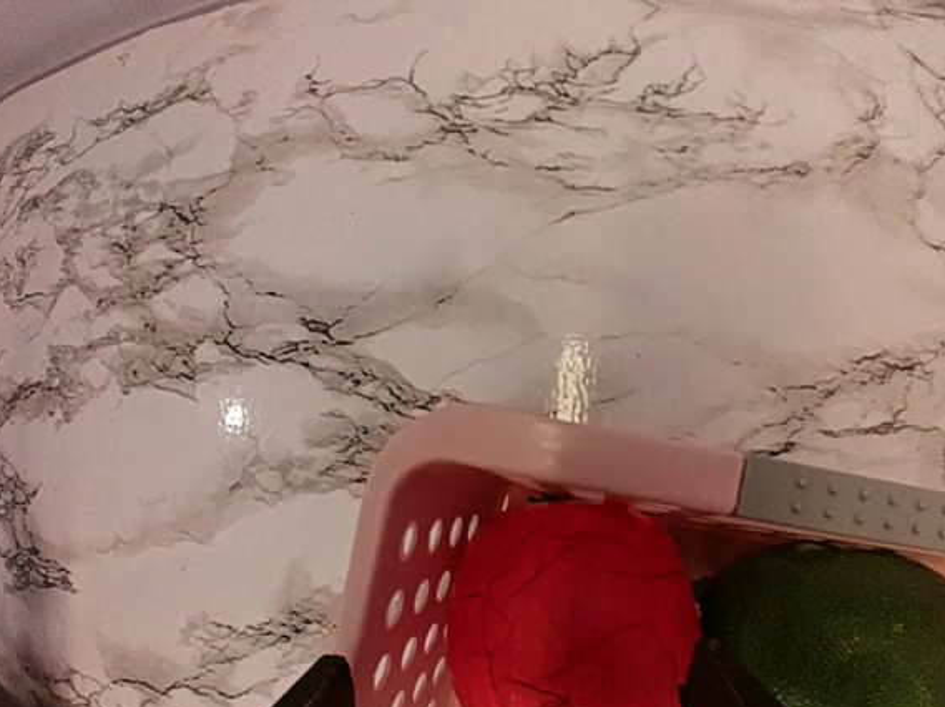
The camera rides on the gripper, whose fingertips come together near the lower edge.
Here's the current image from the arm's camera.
[request] Gripper aimed at the basket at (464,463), within 5cm?
[reply] yes
[request] How deep is the basket relative to the fingertips, in the gripper's pointing direction?
[reply] About 2.4cm along the axis.
